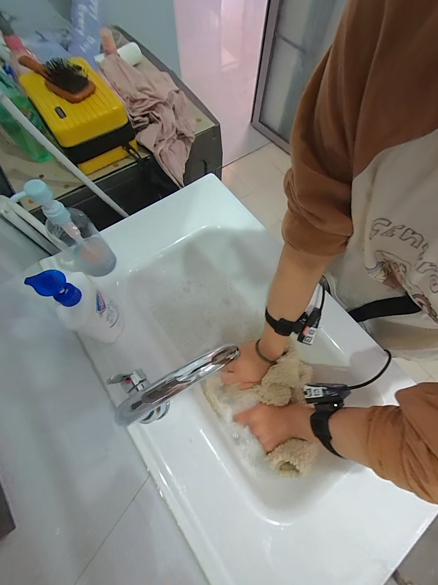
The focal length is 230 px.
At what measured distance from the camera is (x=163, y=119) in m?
0.54

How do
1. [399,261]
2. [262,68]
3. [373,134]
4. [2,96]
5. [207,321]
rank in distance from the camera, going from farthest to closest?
[262,68] > [207,321] > [2,96] > [399,261] > [373,134]

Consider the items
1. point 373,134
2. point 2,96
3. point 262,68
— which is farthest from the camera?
point 262,68

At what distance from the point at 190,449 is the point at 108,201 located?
0.58 m

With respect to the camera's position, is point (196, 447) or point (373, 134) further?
point (196, 447)

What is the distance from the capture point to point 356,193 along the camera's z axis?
22.1cm

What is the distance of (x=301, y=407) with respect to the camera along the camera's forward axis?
443 millimetres

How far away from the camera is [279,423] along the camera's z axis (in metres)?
0.44

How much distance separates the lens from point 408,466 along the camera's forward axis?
0.797 feet

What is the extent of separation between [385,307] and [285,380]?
0.23 meters

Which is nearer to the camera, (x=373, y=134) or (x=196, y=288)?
(x=373, y=134)

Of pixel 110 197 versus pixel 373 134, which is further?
pixel 110 197

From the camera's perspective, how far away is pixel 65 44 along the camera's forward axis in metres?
0.66

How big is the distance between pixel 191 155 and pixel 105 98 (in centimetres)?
22.0

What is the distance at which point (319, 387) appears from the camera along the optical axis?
39.1 centimetres

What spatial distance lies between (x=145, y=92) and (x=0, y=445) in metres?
0.68

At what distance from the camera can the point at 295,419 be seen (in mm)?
435

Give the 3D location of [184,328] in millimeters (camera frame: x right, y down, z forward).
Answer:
(-82, 86, 558)

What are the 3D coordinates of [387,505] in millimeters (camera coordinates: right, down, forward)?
(313, 395, 431)

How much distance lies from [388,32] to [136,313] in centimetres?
52.6

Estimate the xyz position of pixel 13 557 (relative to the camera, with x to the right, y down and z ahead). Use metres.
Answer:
(-0.129, 0.166, 0.146)

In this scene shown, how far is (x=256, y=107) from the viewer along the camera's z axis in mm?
1941

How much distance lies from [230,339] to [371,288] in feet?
1.02
